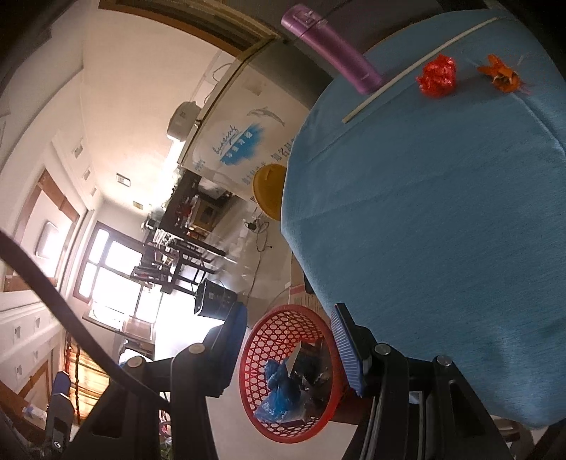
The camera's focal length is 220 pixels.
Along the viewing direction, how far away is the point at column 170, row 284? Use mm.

Around 2145 mm.

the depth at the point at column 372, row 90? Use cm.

That's 30.4 cm.

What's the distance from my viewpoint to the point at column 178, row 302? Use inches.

123.8 in from the camera.

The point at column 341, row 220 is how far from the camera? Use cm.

Looks like 25.2 cm.

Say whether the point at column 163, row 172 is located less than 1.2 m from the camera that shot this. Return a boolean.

False

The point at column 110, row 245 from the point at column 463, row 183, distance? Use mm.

Just about 5865 mm.

